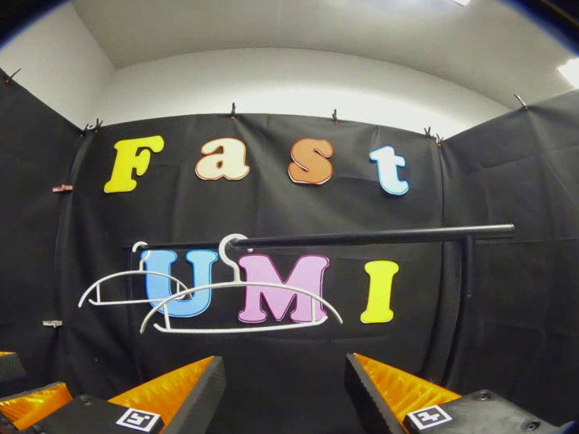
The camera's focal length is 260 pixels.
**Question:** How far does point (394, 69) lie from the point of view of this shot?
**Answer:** 1.500 m

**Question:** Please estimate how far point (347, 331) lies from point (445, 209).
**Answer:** 0.842 m

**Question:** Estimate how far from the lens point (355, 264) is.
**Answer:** 0.962 m

